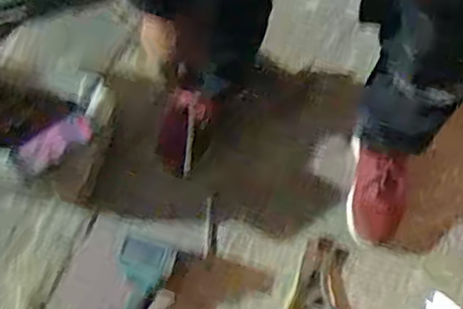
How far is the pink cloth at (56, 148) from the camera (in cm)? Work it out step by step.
Opposite edges: (17, 170), (90, 120)
Physical span ≈ 15.4 cm
Apparent span = sqrt((90 - 17)^2 + (170 - 120)^2) = 88 px
Focal length ≈ 630 px
Depth = focal length * physical span / apparent span = 630 * 15.4 / 88 = 110.2 cm
